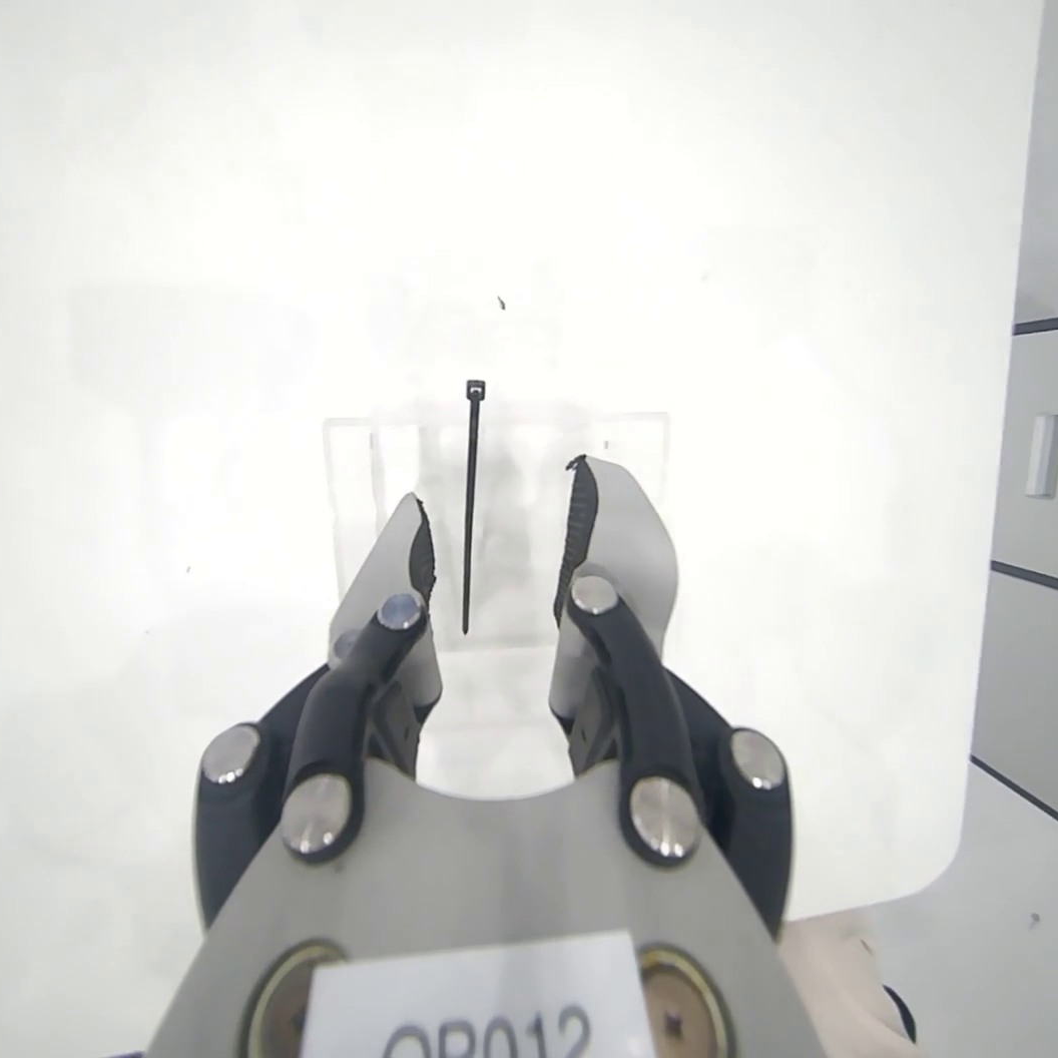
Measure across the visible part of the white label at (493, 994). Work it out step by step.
Real size ≈ 3.2 cm
Endpoints: (311, 994), (641, 994)
Size in the image = 641 - 311 = 330 px
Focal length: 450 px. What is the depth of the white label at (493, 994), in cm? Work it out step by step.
Distance = focal length · real size / size in the image = 450 · 3.2 / 330 = 4.4 cm
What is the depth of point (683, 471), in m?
0.171
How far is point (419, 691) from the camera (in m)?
0.087
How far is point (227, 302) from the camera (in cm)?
14.5
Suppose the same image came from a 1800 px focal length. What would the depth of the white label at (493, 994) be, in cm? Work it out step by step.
Distance = focal length · real size / size in the image = 1800 · 3.2 / 330 = 17.5 cm
